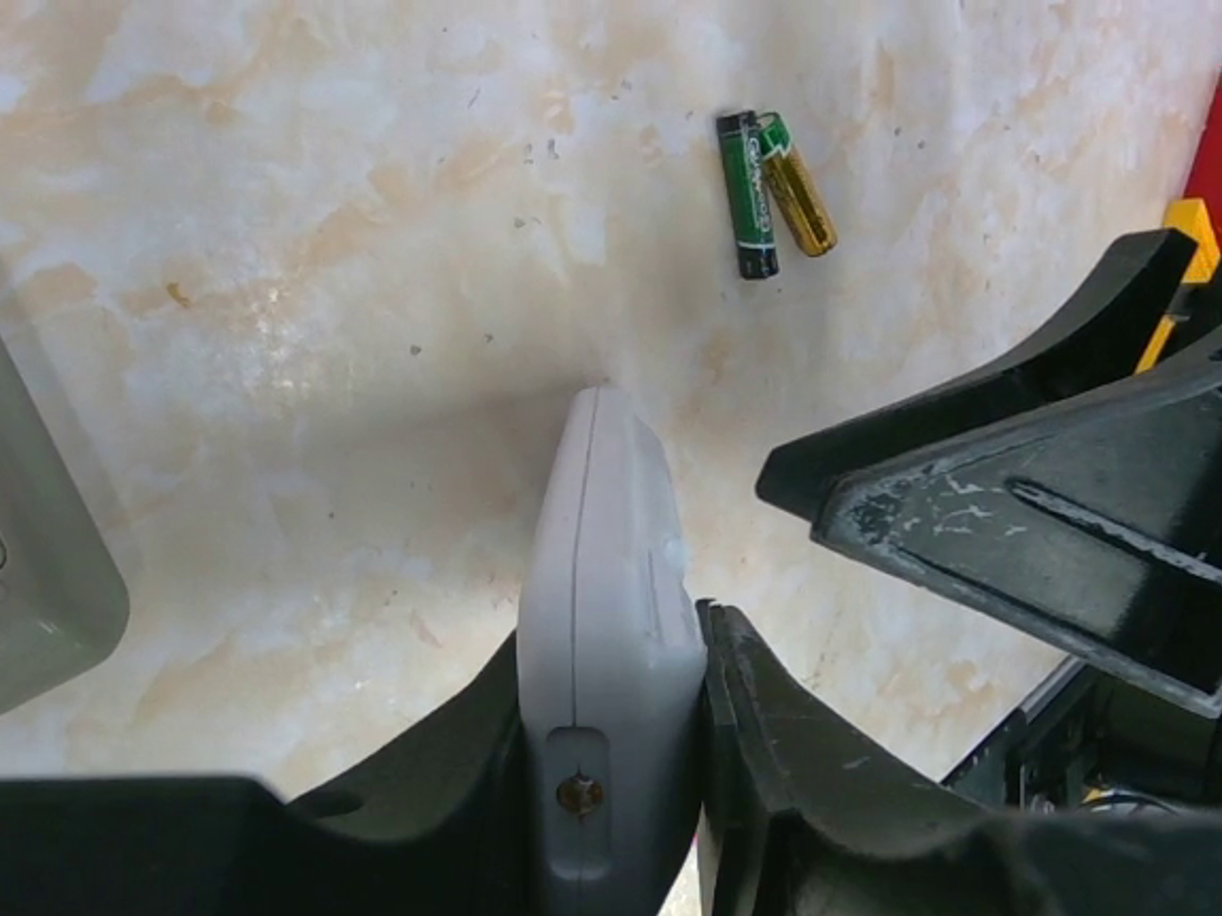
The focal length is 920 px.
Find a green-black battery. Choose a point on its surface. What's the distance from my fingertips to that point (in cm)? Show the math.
Where the fingertips would meet: at (635, 630), depth ≈ 14.9 cm
Green-black battery: at (742, 147), depth ≈ 23.7 cm
Forward = object depth - fingertip depth = 23.7 - 14.9 = 8.8 cm
Right of the fingertips ≈ 2.8 cm
Down from the fingertips ≈ -11.3 cm
Distance = √(forward² + right² + down²) = √(8.8² + 2.8² + (-11.3)²) = 14.6 cm
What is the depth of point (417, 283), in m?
0.186
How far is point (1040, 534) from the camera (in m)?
0.175
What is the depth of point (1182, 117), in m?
0.479
